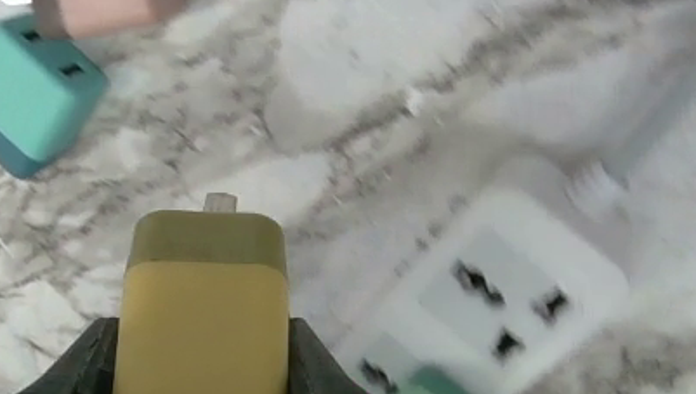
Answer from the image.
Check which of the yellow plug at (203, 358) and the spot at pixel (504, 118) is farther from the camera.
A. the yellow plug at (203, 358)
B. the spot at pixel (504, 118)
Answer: B. the spot at pixel (504, 118)
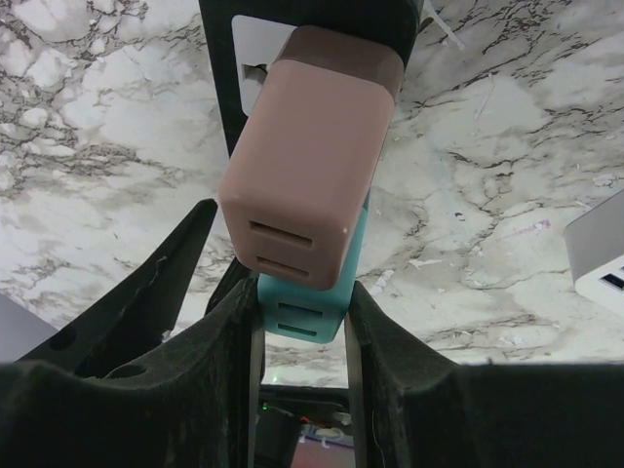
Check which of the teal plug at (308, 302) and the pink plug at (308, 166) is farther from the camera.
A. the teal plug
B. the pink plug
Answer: A. the teal plug
